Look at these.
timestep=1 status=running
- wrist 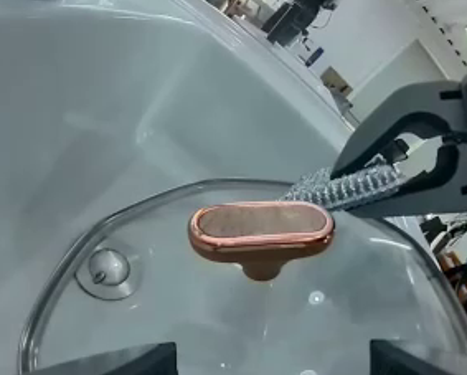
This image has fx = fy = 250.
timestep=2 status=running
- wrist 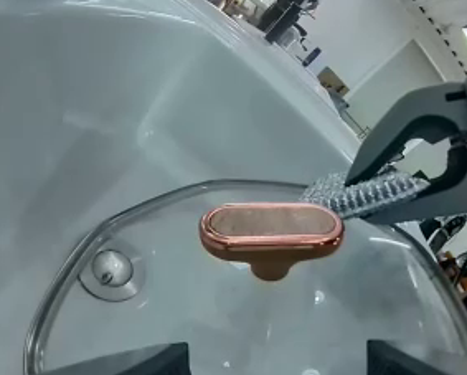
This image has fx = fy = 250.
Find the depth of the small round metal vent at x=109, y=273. 21.3 centimeters from the camera.
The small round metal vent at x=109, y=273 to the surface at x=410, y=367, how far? Around 23.4 centimeters.
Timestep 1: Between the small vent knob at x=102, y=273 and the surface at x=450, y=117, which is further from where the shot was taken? The small vent knob at x=102, y=273.
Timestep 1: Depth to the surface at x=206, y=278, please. Looks like 25.7 centimeters.
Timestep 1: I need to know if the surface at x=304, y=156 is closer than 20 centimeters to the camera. No.
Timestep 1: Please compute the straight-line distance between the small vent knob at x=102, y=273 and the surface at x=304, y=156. Roughly 25.8 centimeters in a straight line.
